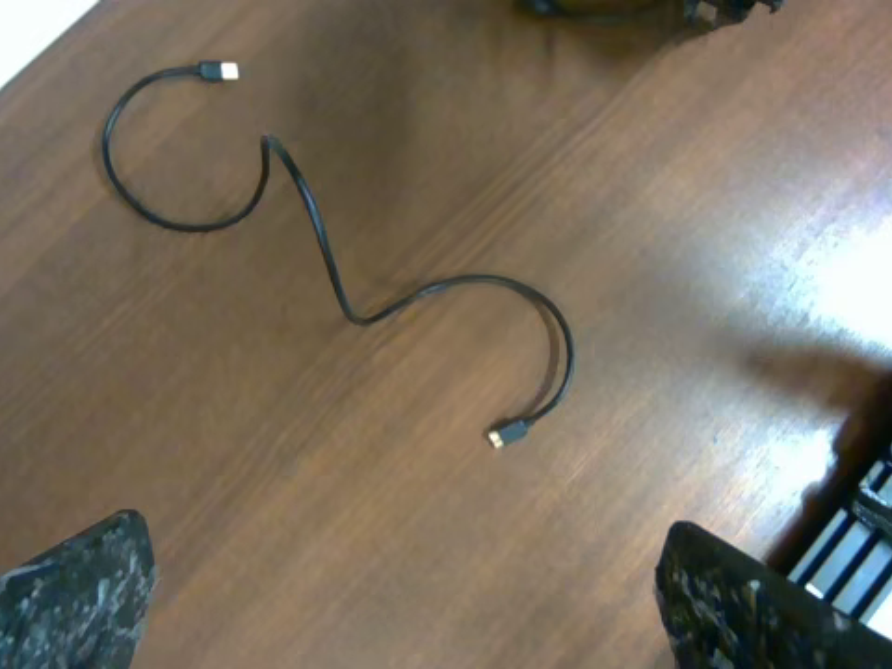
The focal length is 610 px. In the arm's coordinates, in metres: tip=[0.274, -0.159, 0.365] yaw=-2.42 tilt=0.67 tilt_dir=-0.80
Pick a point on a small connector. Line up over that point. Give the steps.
Small connector: at (510, 430)
Spot straight below the gripper: (434, 482)
Gap right in the picture: about 0.058 m
Gap up in the picture: about 0.041 m
Picture right, in the arm's axes = (cos(yaw), sin(yaw)) = (cos(-2.42), sin(-2.42)) = (-0.751, -0.661)
Picture up, in the arm's axes = (-sin(yaw), cos(yaw)) = (0.661, -0.751)
Move = gap right * picture right + gap up * picture up = 0.058 * (-0.751, -0.661) + 0.041 * (0.661, -0.751) = (-0.016, -0.069) m
Target = tip + move = (0.274, -0.159) + (-0.016, -0.069) = (0.258, -0.228) m
Distance to move = sqrt((-0.016)^2 + (-0.069)^2) = 0.071 m
Lined up to begin with (within 0.02 m)? 0.071 >= 0.02, so no
